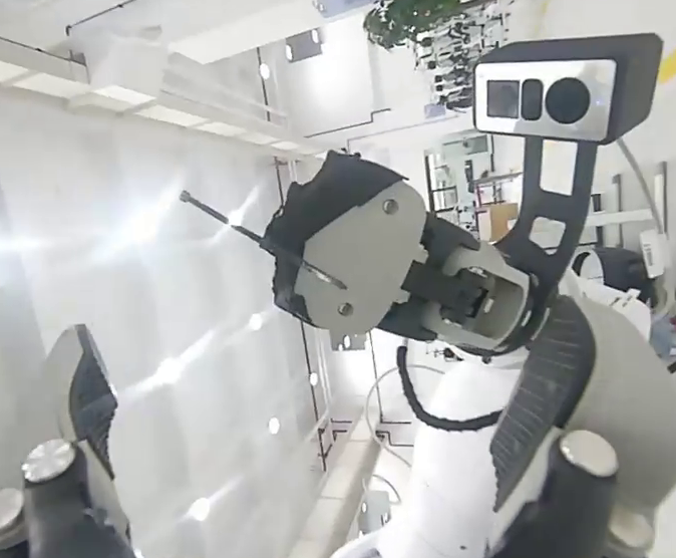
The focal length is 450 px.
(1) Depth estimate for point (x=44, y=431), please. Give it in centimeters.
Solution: 8.5 centimeters
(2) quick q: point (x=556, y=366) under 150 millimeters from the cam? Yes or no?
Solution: yes
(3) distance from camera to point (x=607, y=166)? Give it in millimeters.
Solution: 3224 millimeters
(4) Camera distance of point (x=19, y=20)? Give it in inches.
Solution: 170.4 inches
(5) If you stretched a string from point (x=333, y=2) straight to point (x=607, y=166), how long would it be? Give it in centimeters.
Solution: 373.6 centimeters
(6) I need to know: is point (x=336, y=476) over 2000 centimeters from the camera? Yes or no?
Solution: no
